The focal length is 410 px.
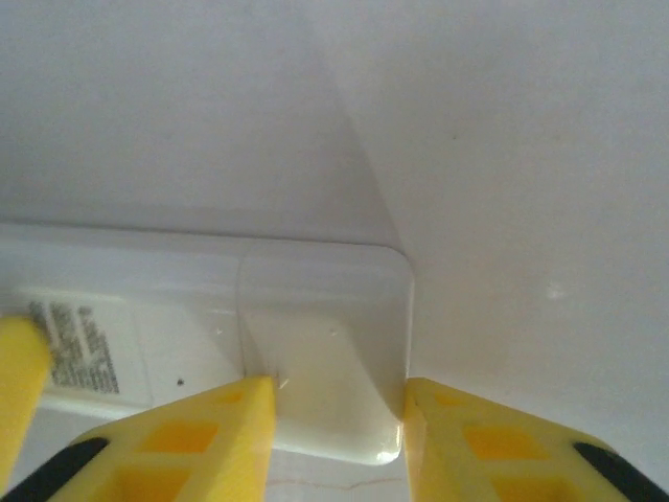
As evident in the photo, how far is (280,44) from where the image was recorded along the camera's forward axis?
8.3 centimetres

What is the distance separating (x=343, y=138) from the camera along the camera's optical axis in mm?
87

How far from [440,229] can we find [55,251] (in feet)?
0.303

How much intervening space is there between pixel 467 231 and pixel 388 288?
21 millimetres

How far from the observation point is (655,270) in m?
0.082

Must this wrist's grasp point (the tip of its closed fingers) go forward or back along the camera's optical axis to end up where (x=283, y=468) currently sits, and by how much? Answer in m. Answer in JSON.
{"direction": "forward", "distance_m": 0.033}

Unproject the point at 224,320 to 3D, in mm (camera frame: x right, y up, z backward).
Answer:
(-24, -15, -91)

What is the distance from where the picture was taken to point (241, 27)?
8.4cm

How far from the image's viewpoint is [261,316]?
0.294 feet

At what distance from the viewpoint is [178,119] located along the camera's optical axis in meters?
0.094

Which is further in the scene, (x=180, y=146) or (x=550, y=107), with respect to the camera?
(x=180, y=146)

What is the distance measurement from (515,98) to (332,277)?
0.164ft

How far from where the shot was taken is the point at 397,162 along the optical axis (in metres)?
0.086

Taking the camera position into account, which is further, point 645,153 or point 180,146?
point 180,146

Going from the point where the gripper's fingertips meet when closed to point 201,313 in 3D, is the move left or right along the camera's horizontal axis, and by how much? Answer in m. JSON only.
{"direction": "left", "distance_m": 0.030}

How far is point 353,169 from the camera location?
3.50 inches

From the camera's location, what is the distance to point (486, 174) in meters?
0.083

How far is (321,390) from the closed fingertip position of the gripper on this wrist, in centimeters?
0.4

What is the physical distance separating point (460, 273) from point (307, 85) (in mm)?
52

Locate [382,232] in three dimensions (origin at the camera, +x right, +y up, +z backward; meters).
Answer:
(0.011, 0.004, -0.093)

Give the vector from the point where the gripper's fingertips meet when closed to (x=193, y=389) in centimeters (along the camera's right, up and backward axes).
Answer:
(-3.5, 0.0, -0.5)

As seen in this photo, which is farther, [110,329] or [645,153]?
[110,329]

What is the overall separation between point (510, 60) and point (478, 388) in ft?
0.243

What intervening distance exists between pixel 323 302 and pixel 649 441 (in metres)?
0.084

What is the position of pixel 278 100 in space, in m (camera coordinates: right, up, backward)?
(-0.011, 0.032, -0.087)
